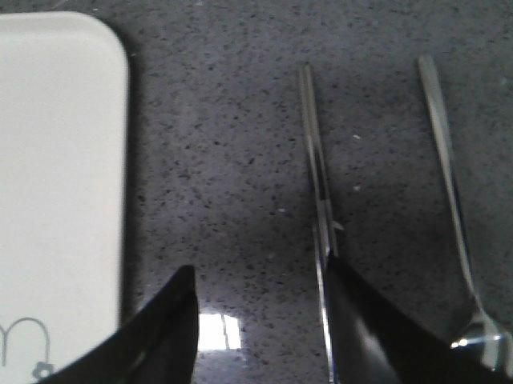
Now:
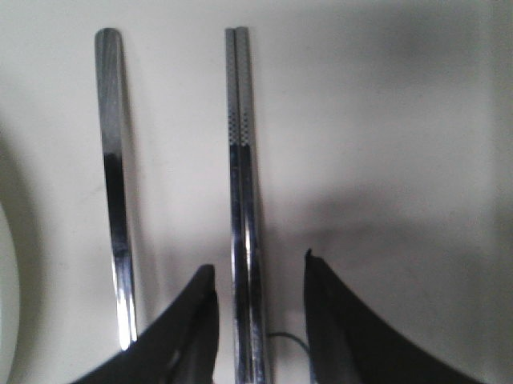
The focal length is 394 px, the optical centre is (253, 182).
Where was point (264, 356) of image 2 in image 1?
out of view
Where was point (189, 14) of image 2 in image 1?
out of view
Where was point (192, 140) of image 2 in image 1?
out of view
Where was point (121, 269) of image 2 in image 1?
out of view
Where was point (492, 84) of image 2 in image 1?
[120, 158]
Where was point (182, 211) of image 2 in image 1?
out of view
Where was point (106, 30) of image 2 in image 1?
out of view
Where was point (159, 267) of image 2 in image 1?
out of view
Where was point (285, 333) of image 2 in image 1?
out of view
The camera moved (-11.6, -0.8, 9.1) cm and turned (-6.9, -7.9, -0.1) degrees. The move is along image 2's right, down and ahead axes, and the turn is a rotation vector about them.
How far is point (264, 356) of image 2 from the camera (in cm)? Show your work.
Match in image 1: out of view, so can't triangulate
Depth ≈ 13.7 cm
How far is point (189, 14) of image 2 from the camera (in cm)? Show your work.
Match in image 1: out of view, so can't triangulate
Depth ≈ 14.0 cm
